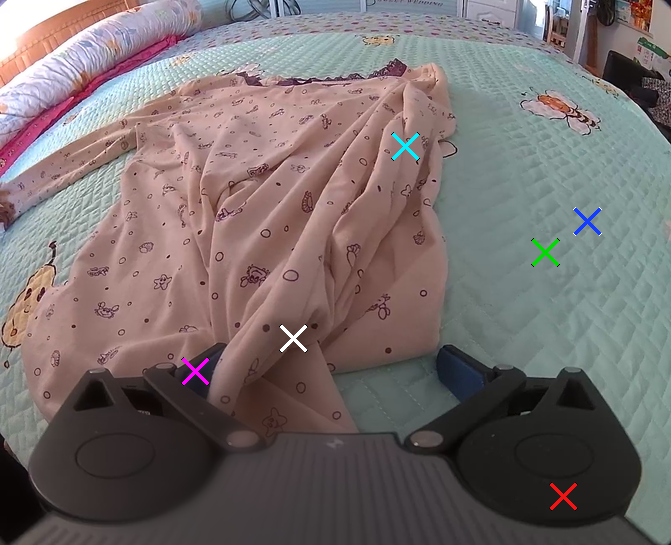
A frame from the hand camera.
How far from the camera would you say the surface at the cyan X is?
around 174 mm
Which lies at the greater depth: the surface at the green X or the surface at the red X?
the surface at the green X
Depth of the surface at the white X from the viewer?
around 111 mm
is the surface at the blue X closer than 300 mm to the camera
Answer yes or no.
yes
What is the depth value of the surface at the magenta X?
around 93 mm
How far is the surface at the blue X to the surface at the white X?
around 238 mm
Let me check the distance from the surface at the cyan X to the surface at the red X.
around 182 mm
